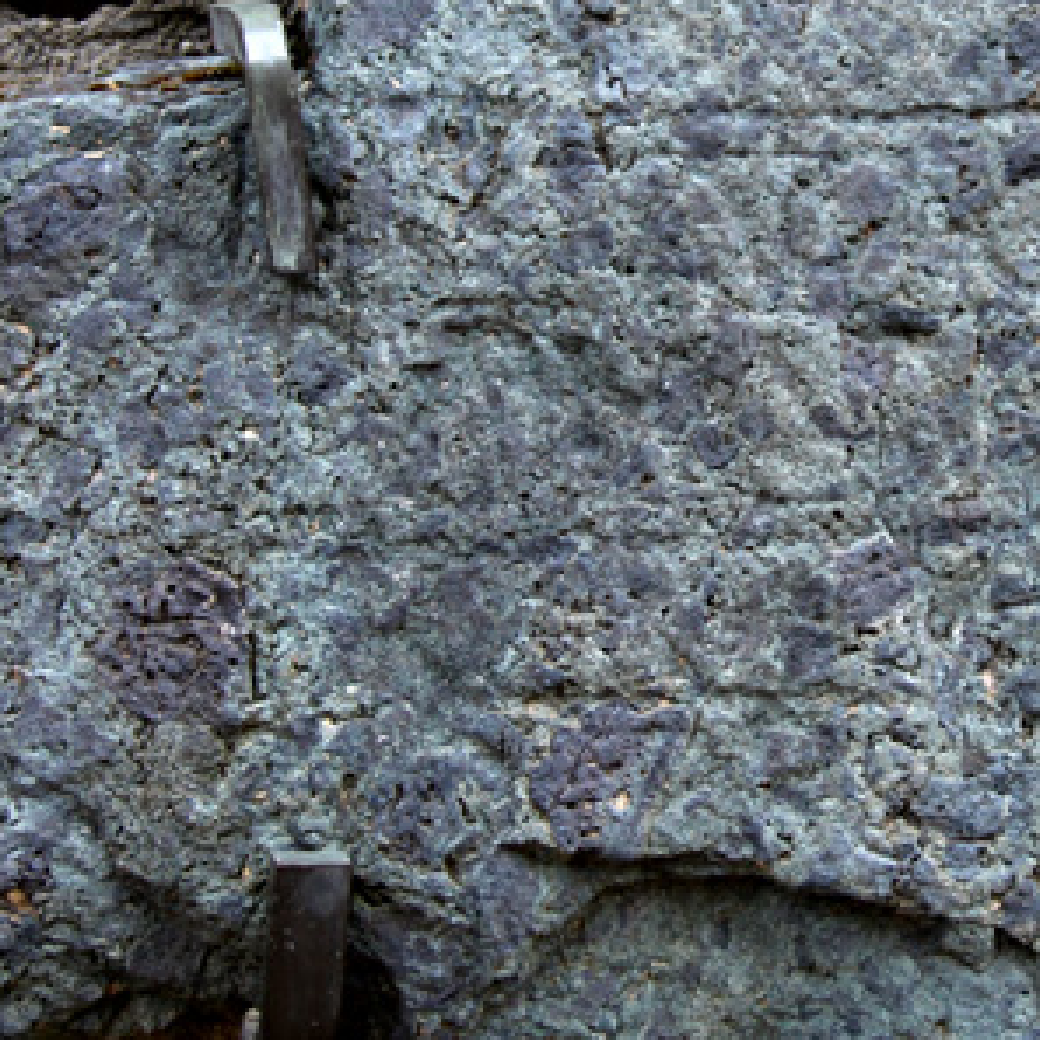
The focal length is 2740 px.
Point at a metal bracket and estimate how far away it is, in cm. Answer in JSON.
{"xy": [274, 131], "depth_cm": 88.2}
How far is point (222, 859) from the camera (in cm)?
90.2
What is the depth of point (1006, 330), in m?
0.91
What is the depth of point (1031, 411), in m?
0.91
